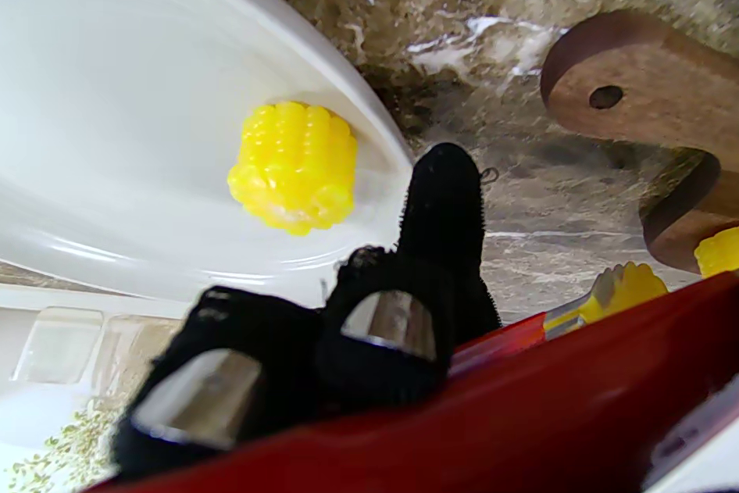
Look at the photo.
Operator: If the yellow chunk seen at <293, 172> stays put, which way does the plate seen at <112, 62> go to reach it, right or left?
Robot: right
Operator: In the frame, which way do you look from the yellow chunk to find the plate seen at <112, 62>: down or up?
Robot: up
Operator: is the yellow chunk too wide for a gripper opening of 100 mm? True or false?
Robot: false
